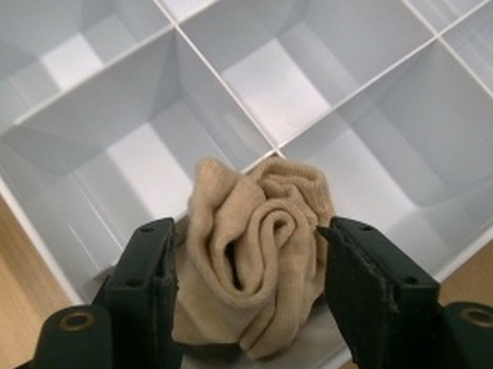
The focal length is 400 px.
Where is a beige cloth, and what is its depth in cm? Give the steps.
Pixel: (252, 253)
Edge pixels: (240, 342), (266, 159)
Apparent span = √((266 − 240)² + (342 − 159)²) = 185 px
Physical span ≈ 6.1 cm
Distance from the camera = focal length × physical span / apparent span = 400 × 6.1 / 185 = 13.2 cm
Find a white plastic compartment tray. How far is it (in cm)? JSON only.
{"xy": [436, 96], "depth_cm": 16.9}
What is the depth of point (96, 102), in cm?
16.0
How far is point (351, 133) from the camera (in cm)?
20.1
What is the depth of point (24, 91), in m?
0.203
